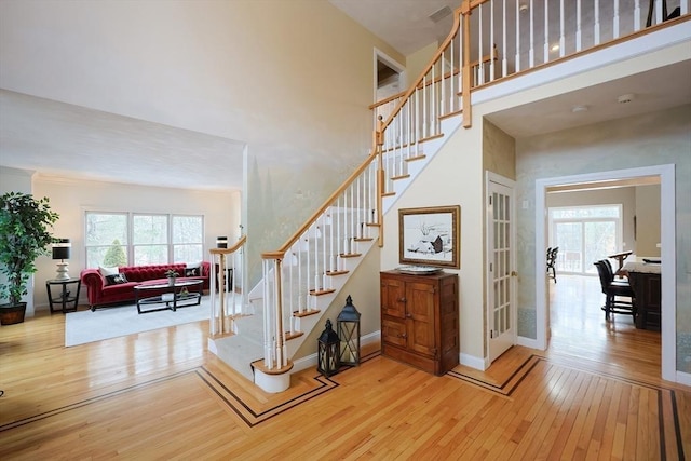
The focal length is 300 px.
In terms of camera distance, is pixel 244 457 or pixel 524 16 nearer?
pixel 244 457

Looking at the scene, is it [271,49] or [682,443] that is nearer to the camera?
[682,443]

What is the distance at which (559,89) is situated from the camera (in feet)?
9.04

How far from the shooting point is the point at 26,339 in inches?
175

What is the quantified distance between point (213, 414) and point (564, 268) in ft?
38.4

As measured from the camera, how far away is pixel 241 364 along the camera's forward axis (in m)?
3.26

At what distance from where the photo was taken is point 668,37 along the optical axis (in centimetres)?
228

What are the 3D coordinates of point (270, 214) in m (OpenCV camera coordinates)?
(-1.06, -0.23, 4.19)

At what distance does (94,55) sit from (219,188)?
17.8 feet

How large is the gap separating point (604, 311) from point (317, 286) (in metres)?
5.54

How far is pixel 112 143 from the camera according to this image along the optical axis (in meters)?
3.93

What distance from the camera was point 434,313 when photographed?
3.13 metres

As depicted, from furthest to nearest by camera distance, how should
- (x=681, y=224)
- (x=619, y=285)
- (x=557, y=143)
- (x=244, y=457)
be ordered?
(x=619, y=285), (x=557, y=143), (x=681, y=224), (x=244, y=457)

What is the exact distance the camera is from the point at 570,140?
12.0ft

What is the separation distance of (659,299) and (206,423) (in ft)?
19.9

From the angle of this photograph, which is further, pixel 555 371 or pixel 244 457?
pixel 555 371

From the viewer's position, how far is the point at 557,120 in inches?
134

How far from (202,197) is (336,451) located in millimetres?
8161

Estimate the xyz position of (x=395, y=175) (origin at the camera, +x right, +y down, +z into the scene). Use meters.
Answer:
(0.73, -0.80, 4.31)

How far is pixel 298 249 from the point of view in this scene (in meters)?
3.99

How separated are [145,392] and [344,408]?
1.99 m

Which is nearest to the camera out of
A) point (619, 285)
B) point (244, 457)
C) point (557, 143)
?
point (244, 457)

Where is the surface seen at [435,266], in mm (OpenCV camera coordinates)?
(1100, 435, 3627)
